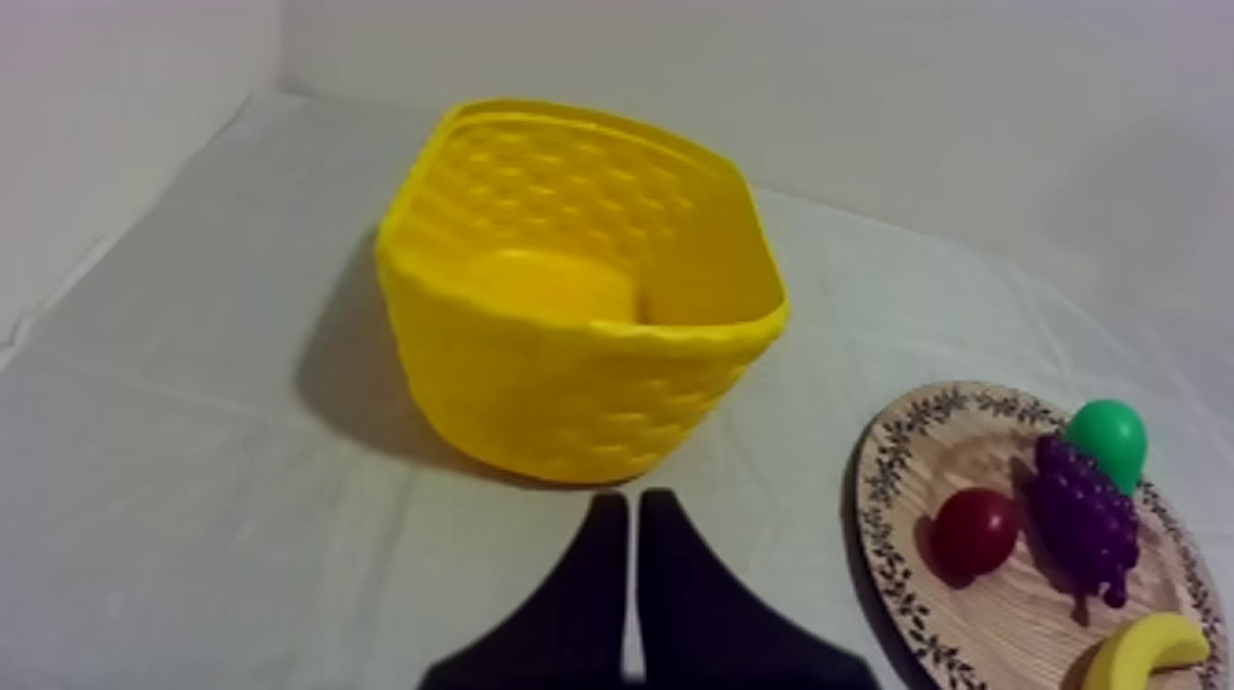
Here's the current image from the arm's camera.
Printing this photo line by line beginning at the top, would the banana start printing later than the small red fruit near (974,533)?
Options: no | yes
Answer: yes
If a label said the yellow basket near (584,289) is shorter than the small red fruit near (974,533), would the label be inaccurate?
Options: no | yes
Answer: yes
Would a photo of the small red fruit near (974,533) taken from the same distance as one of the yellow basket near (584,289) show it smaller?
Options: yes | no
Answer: yes
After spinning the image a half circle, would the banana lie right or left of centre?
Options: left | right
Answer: left
